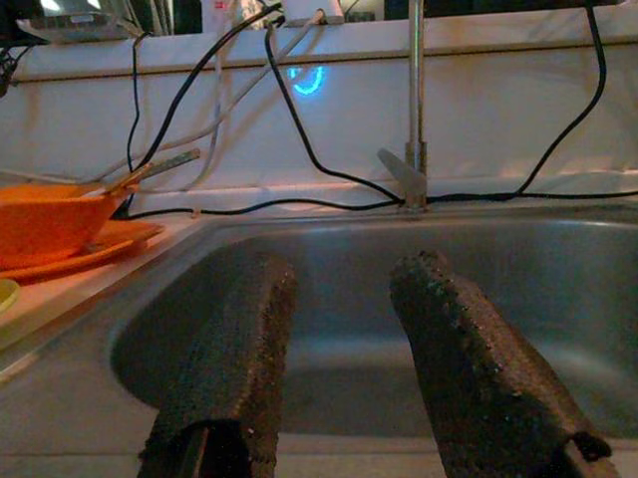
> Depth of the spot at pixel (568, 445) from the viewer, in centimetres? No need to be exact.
5 centimetres or so.
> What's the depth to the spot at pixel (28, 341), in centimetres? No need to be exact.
Somewhere near 20 centimetres.
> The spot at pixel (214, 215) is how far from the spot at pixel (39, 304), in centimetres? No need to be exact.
About 30 centimetres.
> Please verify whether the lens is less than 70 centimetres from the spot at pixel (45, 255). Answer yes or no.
yes
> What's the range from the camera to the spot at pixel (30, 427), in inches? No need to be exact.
The spot at pixel (30, 427) sits about 5 inches away.
